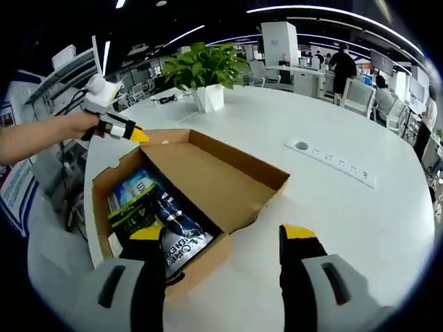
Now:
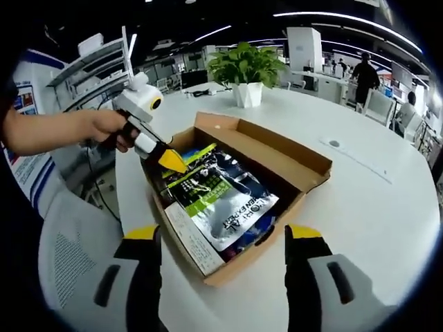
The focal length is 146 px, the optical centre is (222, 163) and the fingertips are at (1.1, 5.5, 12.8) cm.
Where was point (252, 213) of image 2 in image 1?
[183, 254]
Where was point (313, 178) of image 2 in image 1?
[257, 201]
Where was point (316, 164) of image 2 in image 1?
[271, 178]
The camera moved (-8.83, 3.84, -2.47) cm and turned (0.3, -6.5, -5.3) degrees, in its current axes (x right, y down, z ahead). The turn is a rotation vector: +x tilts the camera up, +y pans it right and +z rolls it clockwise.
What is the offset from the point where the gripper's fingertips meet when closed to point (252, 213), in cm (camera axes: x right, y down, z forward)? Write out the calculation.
Match in image 1: (183, 254)
Lens distortion: too large to triangulate
Estimated depth ~ 17.8 cm
Right of the camera ~ 4.0 cm
Down from the camera ~ 6.4 cm
From the fingertips = (right, down, depth) - fingertips = (4.0, 6.4, 17.8) - (1.1, 5.5, 12.8) = (2.9, 0.9, 5.0) cm
Would closing now pinch that exact spot? no
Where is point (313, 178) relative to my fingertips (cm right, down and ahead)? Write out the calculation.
Match in image 1: (257, 201)
Lens distortion: too large to triangulate
Estimated depth ~ 22.1 cm
Right of the camera ~ 16.1 cm
Down from the camera ~ 2.7 cm
From the fingertips = (right, down, depth) - fingertips = (16.1, 2.7, 22.1) - (1.1, 5.5, 12.8) = (15.0, -2.8, 9.3) cm
Would closing now pinch that exact spot? no
